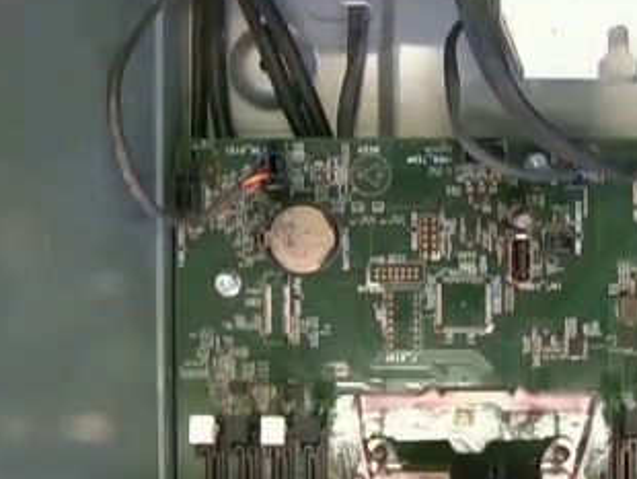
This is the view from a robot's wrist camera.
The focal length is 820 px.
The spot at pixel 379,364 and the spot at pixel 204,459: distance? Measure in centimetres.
6.1 cm.

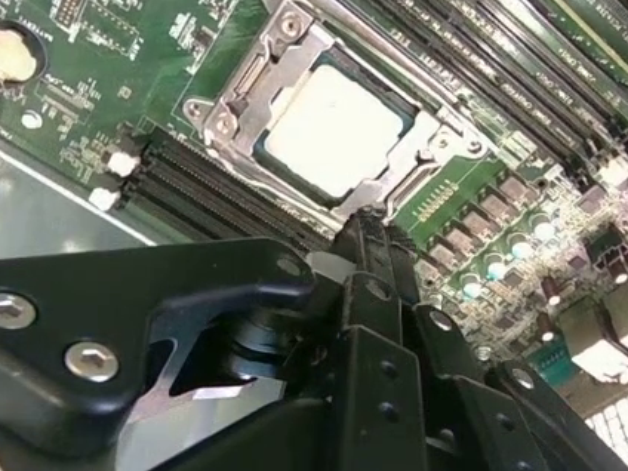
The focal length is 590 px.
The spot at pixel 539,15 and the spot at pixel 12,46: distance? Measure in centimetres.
18.7 cm.

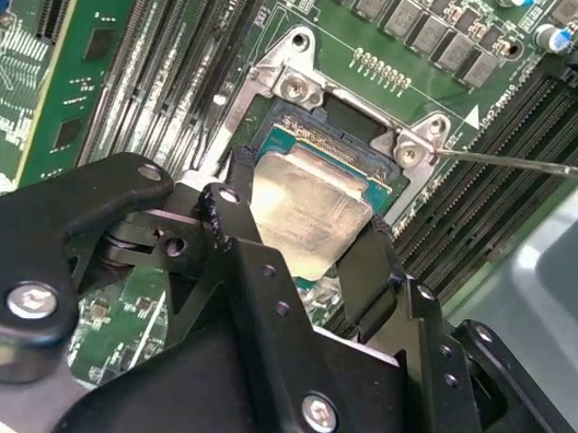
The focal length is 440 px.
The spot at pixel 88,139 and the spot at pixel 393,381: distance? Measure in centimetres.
12.4 cm.

